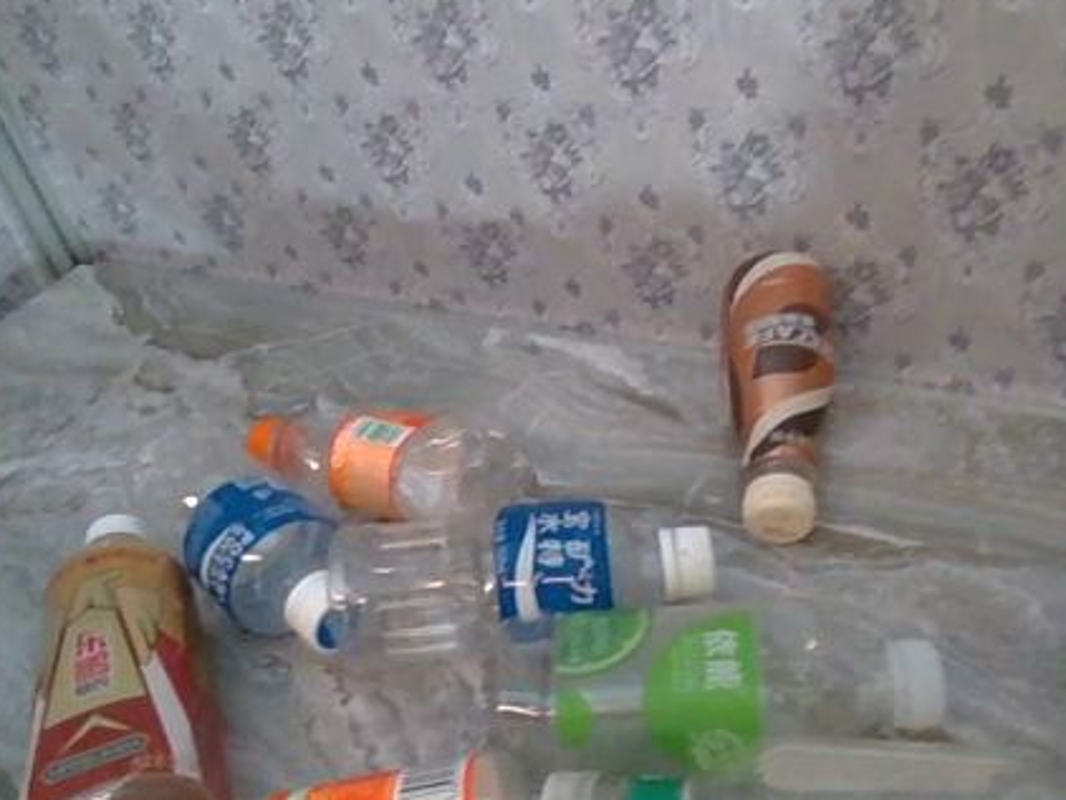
- Along the viewing direction, how far away is the blue-labelled bottle near <258, 541>? Reply in plain English.
- The depth is 428 mm.
- gripper aperture needed for the brown bottle near <774, 306>? Reply in plain English.
- My estimate is 46 mm.
- How much distance separates the camera from the brown bottle near <774, 306>? Reply in plain English.
- The depth is 492 mm.
